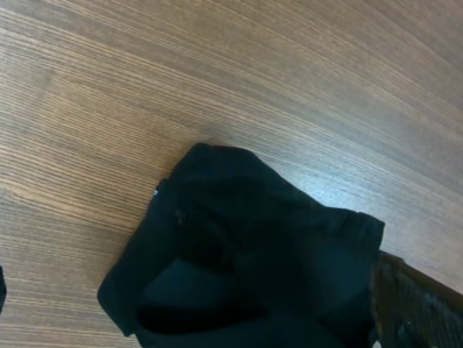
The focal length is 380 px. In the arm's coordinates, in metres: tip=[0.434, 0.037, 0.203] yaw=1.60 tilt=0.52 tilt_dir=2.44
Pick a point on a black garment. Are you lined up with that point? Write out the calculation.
Black garment: at (239, 272)
Spot straight below the gripper: (88, 162)
Gap right in the picture ≈ 0.127 m
Gap up in the picture ≈ -0.104 m
Picture right, in the arm's axes = (cos(yaw), sin(yaw)) = (cos(1.60), sin(1.60)) = (-0.029, 1.000)
Picture up, in the arm's axes = (-sin(yaw), cos(yaw)) = (-1.000, -0.029)
Move = gap right × picture right + gap up × picture up = 0.127 × (-0.029, 1.000) + (-0.104) × (-1.000, -0.029) = (0.100, 0.130) m
New position = tip + move = (0.434, 0.037) + (0.100, 0.130) = (0.534, 0.167) m
Distance to move = √(0.100² + 0.130²) = 0.164 m
Lined up (within 0.02 m)? 0.164 ≥ 0.02, so no
